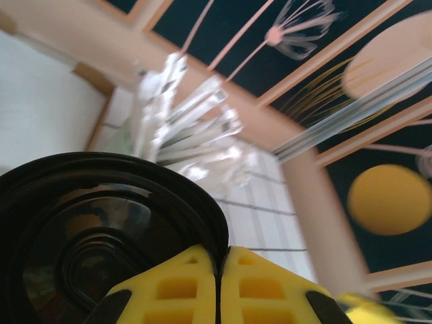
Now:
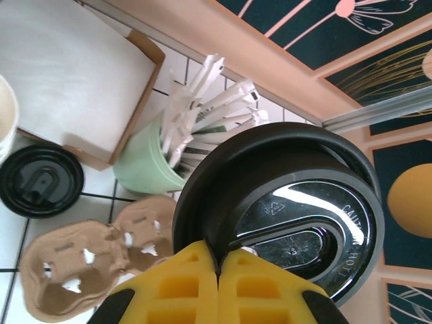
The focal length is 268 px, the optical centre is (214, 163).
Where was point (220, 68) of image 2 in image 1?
[183, 68]
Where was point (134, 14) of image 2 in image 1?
[77, 56]
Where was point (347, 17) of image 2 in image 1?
[276, 45]
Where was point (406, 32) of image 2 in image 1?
[325, 54]
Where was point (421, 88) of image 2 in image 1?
[346, 105]
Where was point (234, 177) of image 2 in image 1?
moved
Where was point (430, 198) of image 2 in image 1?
[385, 197]
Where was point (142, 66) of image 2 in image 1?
[92, 97]
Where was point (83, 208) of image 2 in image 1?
hidden
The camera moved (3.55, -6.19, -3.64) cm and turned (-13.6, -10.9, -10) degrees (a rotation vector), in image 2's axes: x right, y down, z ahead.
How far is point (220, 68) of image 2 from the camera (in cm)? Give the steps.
Match in image 1: (183, 68)
Lens distortion: small
Corrected for the turn = (183, 68) rotated by (13.6, 10.9, 10) degrees = (259, -12)
Disparity in y = -12 - 68 = -80 px
Pixels from centre = -12 - 163 = -175 px
Depth = (focal length × move down - pixels from centre × move ahead) / disparity = (268 × (-6.19) - (-175) × (-3.64)) / (-80) = (-1658.92 - 637) / (-80) = -2295.92 / (-80) = 28.7 cm
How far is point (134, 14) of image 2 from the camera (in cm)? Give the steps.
Match in image 1: (77, 56)
Lens distortion: small
Corrected for the turn = (77, 56) rotated by (13.6, 10.9, 10) degrees = (149, -36)
Disparity in y = -36 - 14 = -50 px
Pixels from centre = -36 - 163 = -199 px
Depth = (focal length × move down - pixels from centre × move ahead) / disparity = (268 × (-6.19) - (-199) × (-3.64)) / (-50) = (-1658.92 - 724.36) / (-50) = -2383.28 / (-50) = 47.7 cm
